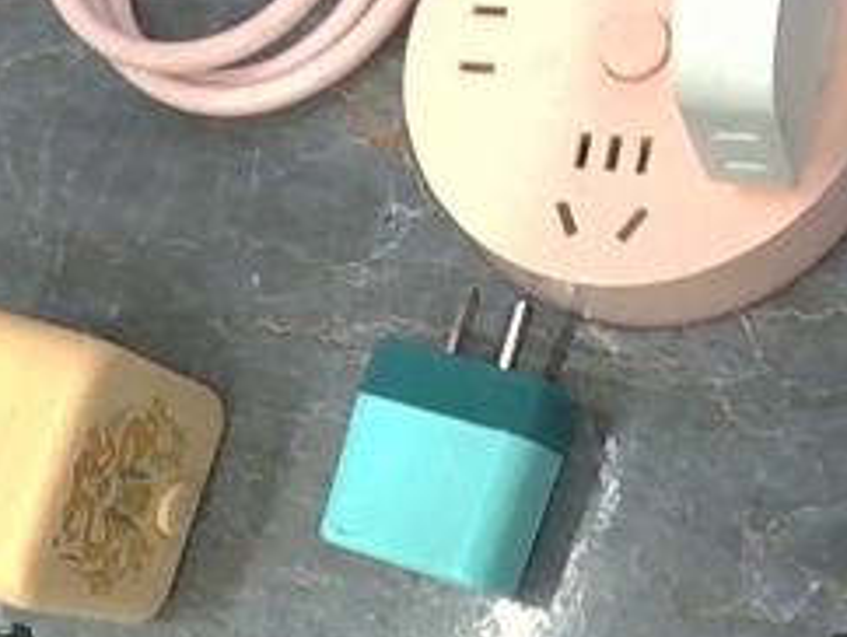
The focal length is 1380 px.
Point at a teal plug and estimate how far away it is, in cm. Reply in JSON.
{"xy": [453, 449], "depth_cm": 27.6}
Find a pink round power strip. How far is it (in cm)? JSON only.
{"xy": [540, 89], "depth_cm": 28.0}
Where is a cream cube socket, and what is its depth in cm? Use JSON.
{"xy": [26, 463], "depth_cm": 27.3}
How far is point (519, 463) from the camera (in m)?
0.27
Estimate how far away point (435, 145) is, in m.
0.29
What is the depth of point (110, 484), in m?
0.29
